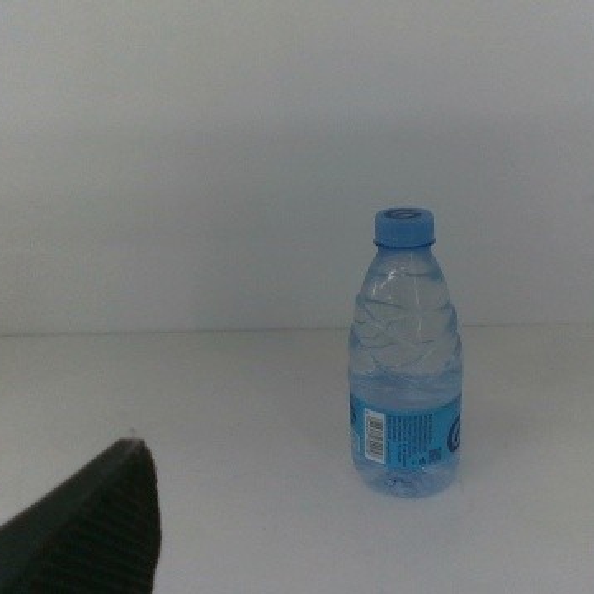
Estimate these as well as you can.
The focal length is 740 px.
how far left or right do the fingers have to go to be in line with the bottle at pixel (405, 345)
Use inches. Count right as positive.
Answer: 1.0
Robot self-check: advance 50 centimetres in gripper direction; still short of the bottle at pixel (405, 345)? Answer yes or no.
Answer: No.
